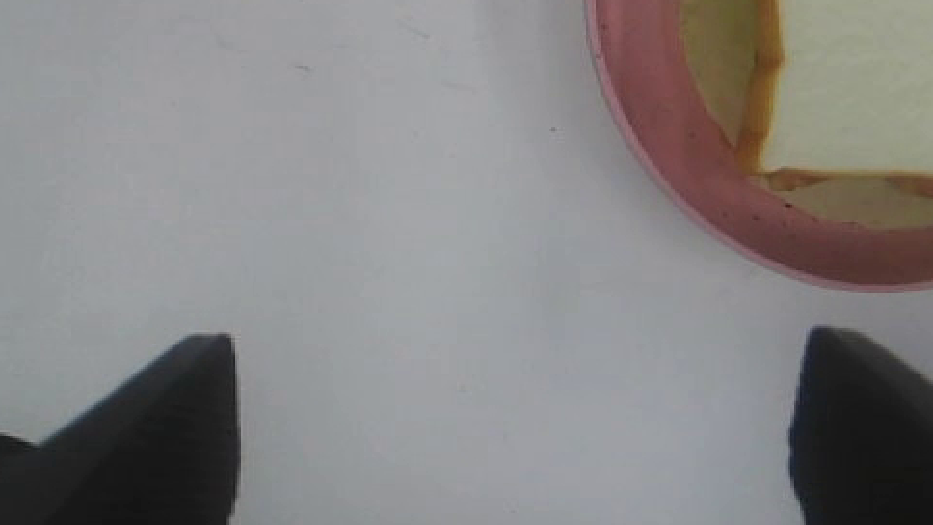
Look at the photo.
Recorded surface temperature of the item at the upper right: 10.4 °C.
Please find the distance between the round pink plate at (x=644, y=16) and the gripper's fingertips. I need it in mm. 253 millimetres
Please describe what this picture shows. The picture shows a pale, lightly marked surface with part of a round pink plate holding a slice of bread at the upper right, and dark gripper fingers at the lower left and lower right.
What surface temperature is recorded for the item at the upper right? The recorded surface temperature is 10.4 °C.
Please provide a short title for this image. Bread on a Pink Plate
